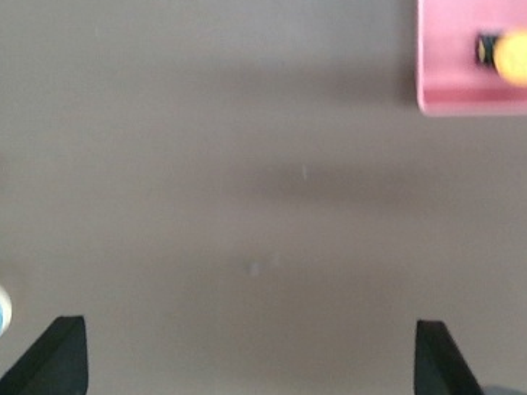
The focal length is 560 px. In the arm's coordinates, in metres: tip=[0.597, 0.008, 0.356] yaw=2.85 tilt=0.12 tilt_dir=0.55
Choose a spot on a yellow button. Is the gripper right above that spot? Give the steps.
Yellow button: at (523, 52)
Spot straight below the gripper: (309, 116)
Offset right in the image ≈ 0.156 m
Offset up in the image ≈ 0.064 m
Image right, in the arm's axes = (cos(yaw), sin(yaw)) = (cos(2.85), sin(2.85)) = (-0.958, 0.287)
Image up, in the arm's axes = (-sin(yaw), cos(yaw)) = (-0.287, -0.958)
Move = offset right × image right + offset up × image up = 0.156 × (-0.958, 0.287) + 0.064 × (-0.287, -0.958) = (-0.168, -0.017) m
Goal = tip + move = (0.597, 0.008) + (-0.168, -0.017) = (0.429, -0.009) m
Length of the move = √((-0.168)² + (-0.017)²) = 0.169 m
Lined up (within 0.02 m)? 0.169 ≥ 0.02, so no
